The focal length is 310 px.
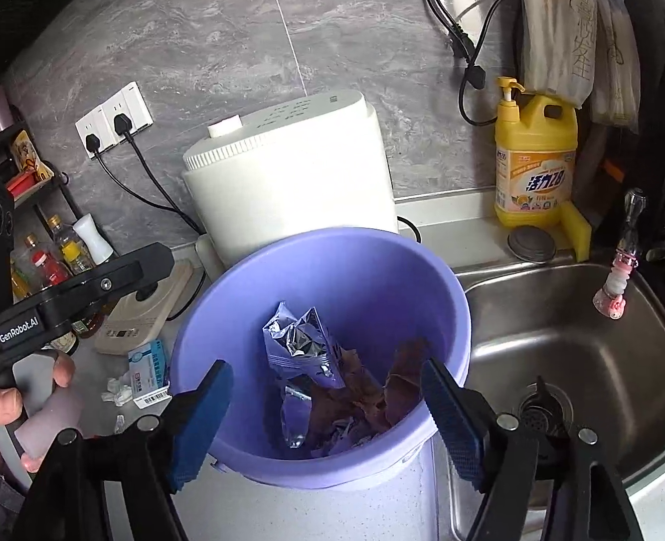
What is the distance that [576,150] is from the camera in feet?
1.14

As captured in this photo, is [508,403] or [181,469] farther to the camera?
[508,403]

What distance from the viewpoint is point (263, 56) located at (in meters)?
0.36

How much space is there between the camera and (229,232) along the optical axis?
276 mm

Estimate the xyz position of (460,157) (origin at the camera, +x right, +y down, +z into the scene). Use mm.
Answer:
(207, -184, 445)

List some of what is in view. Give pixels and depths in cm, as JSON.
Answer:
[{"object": "steel sink", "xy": [576, 336], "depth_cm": 40.8}, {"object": "yellow detergent bottle", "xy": [533, 161], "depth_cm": 35.6}, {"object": "purple plastic bucket", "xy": [225, 316], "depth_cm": 23.7}, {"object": "small blue-white box", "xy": [148, 372], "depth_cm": 36.3}, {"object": "white appliance", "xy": [296, 161], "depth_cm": 23.3}, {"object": "crumpled foil snack wrapper", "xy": [298, 342], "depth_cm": 23.3}]

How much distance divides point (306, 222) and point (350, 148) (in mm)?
74

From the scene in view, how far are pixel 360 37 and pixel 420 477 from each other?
52.4cm

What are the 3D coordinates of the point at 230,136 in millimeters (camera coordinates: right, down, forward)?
(-94, -126, 259)

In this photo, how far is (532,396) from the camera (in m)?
0.39

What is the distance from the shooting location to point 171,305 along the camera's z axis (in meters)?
0.49

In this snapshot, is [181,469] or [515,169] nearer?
[181,469]

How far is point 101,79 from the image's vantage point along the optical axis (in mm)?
346

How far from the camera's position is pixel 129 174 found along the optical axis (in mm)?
473

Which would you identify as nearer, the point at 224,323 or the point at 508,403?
the point at 224,323

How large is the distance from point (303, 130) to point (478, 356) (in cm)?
43.3

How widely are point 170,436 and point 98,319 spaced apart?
2.171 ft

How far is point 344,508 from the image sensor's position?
0.22m
